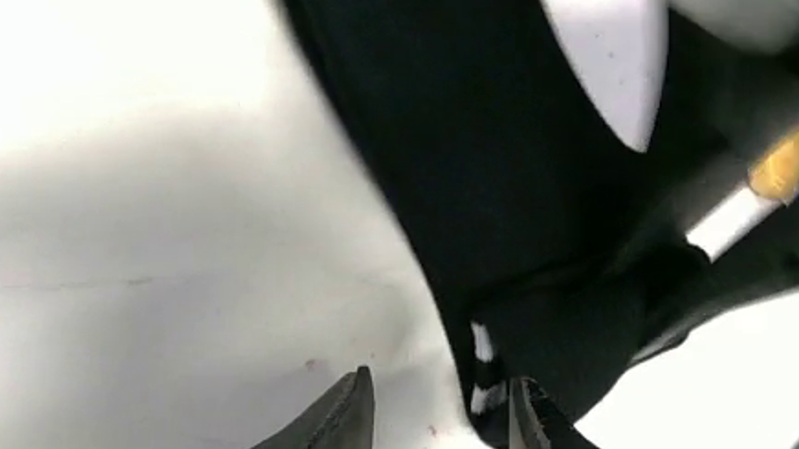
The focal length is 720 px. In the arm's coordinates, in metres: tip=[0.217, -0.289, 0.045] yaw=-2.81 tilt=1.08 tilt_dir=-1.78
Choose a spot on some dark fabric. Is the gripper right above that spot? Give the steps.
Dark fabric: at (501, 171)
Where the gripper would land: (345, 374)
Error right in the picture ≈ 0.044 m
Error up in the picture ≈ 0.054 m
Picture right, in the arm's axes = (cos(yaw), sin(yaw)) = (cos(-2.81), sin(-2.81)) = (-0.946, -0.326)
Picture up, in the arm's axes = (-sin(yaw), cos(yaw)) = (0.326, -0.946)
Move = error right × picture right + error up × picture up = 0.044 × (-0.946, -0.326) + 0.054 × (0.326, -0.946) = (-0.024, -0.065) m
Target = tip + move = (0.217, -0.289) + (-0.024, -0.065) = (0.193, -0.354) m
Distance to move = √((-0.024)² + (-0.065)²) = 0.069 m
Lined up (within 0.02 m)? 0.069 ≥ 0.02, so no
